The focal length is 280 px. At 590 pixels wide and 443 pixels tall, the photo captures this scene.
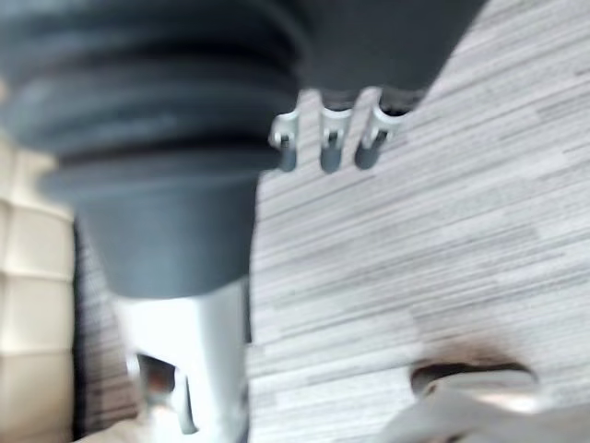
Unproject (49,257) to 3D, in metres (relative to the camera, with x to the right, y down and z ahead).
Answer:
(-0.662, 0.068, 0.766)

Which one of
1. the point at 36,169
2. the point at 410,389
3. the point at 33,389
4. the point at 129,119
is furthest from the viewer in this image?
the point at 36,169

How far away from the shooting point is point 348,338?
513 mm

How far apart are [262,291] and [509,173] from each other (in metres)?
0.509

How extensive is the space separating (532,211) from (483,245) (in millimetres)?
92

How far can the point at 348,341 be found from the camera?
0.512 m

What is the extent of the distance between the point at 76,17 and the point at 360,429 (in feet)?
1.934

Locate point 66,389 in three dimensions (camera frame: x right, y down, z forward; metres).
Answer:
(-0.555, 0.394, 0.689)

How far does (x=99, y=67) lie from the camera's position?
41 mm

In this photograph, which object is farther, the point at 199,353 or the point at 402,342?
the point at 402,342

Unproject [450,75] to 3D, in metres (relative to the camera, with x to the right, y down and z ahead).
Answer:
(0.331, -0.320, 0.561)

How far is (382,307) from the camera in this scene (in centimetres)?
50.5

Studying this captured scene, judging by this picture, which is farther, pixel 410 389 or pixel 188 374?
pixel 410 389

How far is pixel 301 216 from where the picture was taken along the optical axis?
23.74 inches

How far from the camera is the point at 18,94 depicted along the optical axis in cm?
4.2

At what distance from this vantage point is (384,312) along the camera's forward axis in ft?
1.648

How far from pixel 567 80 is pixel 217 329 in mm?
725

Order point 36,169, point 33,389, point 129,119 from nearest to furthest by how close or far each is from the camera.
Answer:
point 129,119
point 33,389
point 36,169

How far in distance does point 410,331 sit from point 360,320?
85mm

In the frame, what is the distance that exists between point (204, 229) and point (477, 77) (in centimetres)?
69.2

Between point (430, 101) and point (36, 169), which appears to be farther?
point (36, 169)

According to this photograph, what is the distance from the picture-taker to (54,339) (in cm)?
70.7

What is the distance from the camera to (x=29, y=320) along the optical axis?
26.33 inches
